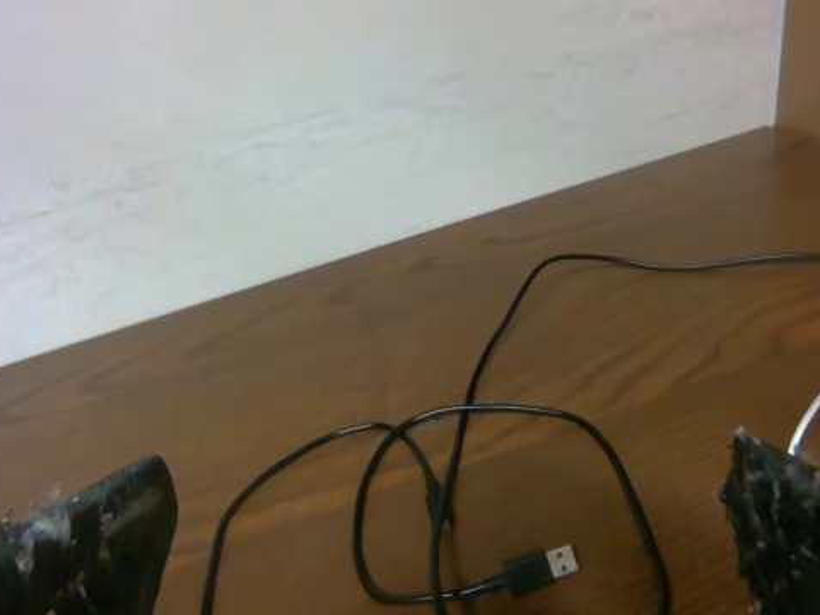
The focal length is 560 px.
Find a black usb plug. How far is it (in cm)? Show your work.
Position in the image: (532, 571)
Edges: (507, 581), (575, 558)
Size in the image = sqrt((575 - 507)^2 + (581 - 558)^2) = 72 px
Real size ≈ 3.3 cm
Distance from the camera = focal length * real size / size in the image = 560 * 3.3 / 72 = 25.7 cm
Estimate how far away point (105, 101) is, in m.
0.49
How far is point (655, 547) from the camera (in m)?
0.26
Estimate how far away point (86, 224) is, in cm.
53.6
